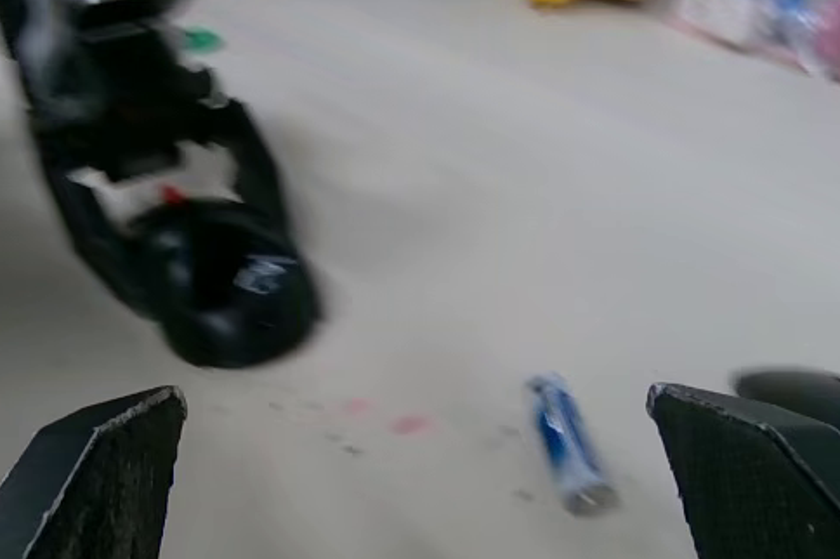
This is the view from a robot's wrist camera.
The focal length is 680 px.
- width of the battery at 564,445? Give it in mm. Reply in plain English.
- The battery at 564,445 measures 14 mm across.
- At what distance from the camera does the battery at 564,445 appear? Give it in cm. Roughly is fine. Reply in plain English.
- In this image, the depth of the battery at 564,445 is roughly 20 cm.
